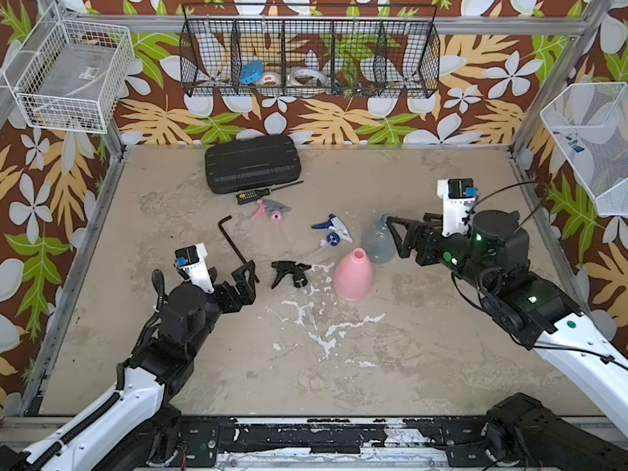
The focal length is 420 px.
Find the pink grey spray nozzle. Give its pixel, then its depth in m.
(276, 210), 1.068 m
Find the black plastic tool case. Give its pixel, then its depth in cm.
(258, 162), 111.4 cm
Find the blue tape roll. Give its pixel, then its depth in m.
(251, 73), 0.969 m
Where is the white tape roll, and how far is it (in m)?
(308, 76), 1.006 m
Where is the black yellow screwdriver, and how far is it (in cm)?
(251, 195), 109.7 cm
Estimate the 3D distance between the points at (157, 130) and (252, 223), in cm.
42.9
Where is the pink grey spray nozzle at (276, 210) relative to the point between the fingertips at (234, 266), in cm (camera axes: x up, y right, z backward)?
10.1, 7.5, -22.4
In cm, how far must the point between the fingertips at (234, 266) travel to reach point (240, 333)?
17.0
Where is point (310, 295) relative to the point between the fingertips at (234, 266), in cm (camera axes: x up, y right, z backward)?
-8.2, 15.8, -9.8
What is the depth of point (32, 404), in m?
0.820
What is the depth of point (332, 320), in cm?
90.6
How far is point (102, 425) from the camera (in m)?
0.505
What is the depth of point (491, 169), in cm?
119.9
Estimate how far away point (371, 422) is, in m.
0.783
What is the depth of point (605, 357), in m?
0.476
